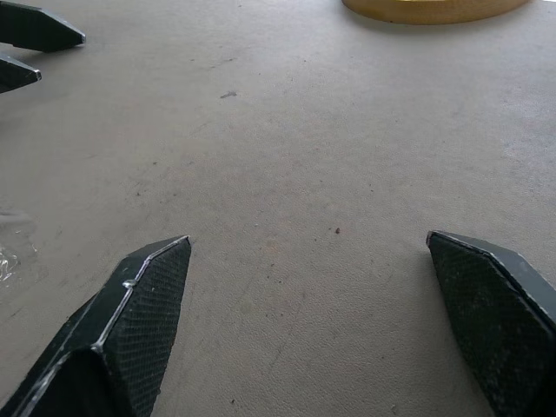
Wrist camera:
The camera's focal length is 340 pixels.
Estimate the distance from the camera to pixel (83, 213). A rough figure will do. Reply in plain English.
Measured from the camera, pixel (83, 213) is 0.13 m away.
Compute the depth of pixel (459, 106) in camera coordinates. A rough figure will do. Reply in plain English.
By my estimate, pixel (459, 106) is 0.14 m from the camera.
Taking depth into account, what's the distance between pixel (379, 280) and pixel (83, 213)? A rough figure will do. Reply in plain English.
Taking depth into account, pixel (379, 280) and pixel (83, 213) are 0.11 m apart.
